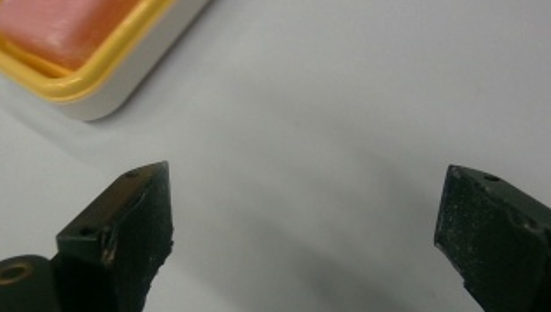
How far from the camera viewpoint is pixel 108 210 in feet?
0.245

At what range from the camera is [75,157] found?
0.195 m

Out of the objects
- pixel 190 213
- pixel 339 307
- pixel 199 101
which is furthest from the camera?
pixel 199 101

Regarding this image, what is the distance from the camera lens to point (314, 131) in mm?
186

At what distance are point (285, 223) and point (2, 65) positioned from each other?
0.155 metres

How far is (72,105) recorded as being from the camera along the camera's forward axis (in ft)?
0.577

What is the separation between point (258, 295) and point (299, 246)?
1.05 inches

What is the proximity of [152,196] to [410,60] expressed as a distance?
6.20 inches

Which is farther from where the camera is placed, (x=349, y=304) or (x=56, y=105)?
(x=56, y=105)

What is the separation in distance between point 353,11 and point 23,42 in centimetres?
17.1

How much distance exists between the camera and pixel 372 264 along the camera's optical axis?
15.9 cm

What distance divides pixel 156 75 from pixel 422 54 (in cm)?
14.2

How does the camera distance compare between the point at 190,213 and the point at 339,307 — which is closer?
the point at 339,307

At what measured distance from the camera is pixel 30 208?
18.6 cm

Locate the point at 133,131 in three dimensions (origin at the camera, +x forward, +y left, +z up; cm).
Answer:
(19.7, 7.4, 1.3)

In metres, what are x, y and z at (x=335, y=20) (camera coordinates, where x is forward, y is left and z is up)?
(0.213, -0.033, 0.075)

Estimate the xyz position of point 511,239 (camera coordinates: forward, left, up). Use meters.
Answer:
(0.070, -0.043, -0.015)

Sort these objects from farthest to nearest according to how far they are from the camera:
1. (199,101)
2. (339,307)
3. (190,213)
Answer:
(199,101) > (190,213) > (339,307)

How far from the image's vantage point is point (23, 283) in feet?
0.201

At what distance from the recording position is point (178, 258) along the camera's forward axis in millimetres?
168

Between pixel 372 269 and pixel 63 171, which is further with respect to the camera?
pixel 63 171

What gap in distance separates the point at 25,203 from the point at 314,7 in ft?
0.611

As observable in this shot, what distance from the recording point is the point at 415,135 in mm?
180
